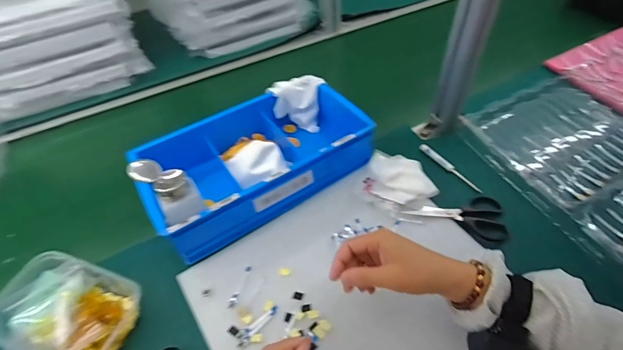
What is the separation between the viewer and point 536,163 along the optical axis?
0.58 meters

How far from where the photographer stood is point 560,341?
336 mm

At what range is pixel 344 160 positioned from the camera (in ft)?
1.85

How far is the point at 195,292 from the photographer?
0.48 metres

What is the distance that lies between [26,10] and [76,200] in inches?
15.55

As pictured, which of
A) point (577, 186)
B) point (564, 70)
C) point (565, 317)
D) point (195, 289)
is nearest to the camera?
point (565, 317)

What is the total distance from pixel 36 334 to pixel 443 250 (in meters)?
0.54

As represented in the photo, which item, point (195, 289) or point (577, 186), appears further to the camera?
point (577, 186)

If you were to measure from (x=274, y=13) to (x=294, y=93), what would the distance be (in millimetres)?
324

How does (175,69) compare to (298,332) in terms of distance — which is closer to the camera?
(298,332)

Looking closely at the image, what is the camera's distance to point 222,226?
0.51 metres

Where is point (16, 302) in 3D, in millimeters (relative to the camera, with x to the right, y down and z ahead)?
(-375, 163, 459)

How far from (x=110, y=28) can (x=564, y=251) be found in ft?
3.10

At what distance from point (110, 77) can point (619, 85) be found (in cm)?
103.8

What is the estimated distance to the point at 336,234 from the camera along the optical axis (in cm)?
51.2

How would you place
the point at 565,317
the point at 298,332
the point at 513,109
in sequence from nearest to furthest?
the point at 565,317 < the point at 298,332 < the point at 513,109

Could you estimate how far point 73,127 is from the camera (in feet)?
2.63

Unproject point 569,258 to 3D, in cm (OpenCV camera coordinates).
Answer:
(37.9, 12.2, 49.3)

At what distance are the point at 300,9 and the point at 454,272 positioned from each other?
738 millimetres

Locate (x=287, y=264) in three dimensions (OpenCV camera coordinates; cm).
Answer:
(-3.3, 12.7, 49.4)

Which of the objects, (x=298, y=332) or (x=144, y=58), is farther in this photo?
(x=144, y=58)

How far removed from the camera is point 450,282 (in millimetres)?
367

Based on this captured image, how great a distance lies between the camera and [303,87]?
2.112 ft
